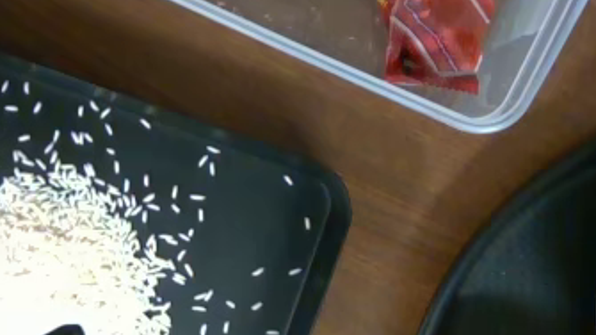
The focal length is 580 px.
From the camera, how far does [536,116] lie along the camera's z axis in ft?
0.997

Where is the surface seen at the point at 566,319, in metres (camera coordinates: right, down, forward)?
(0.146, 0.083, 0.300)

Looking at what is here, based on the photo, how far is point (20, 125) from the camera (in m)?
0.317

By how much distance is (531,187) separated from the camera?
295 millimetres

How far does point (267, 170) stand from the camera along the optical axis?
0.310 metres

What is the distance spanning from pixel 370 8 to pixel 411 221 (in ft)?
0.386

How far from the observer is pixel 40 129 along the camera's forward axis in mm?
317

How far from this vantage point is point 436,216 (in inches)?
12.14

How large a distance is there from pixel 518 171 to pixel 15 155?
0.870ft

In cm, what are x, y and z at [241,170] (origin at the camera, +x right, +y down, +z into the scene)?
(-2.9, 0.1, 31.1)

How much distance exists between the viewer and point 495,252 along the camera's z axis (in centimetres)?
30.1

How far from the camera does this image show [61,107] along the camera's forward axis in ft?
1.036

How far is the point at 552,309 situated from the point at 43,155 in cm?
28.1

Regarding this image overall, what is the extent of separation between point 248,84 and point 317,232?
0.285ft

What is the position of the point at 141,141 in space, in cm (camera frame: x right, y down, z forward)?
(-8.0, -1.4, 31.4)

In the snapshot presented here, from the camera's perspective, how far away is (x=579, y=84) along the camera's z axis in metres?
0.302

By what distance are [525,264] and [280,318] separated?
0.442 feet

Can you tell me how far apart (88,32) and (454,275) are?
9.08 inches
